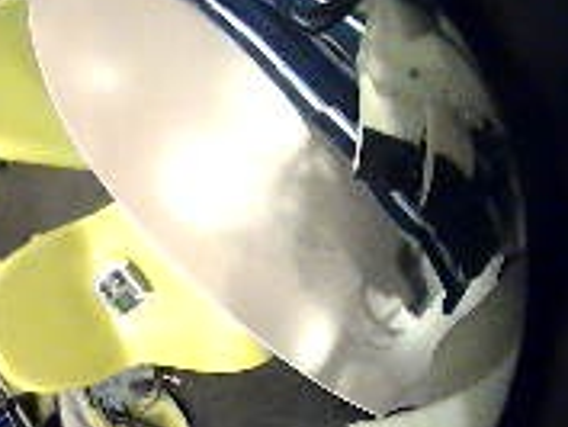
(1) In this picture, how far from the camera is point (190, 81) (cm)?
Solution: 16.8 cm
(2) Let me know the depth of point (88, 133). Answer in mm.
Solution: 178 mm
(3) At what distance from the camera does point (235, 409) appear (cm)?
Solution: 106.8 cm
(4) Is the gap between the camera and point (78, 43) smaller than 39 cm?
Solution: Yes
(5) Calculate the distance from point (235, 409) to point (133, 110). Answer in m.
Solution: 1.393 m
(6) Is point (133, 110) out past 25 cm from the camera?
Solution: No
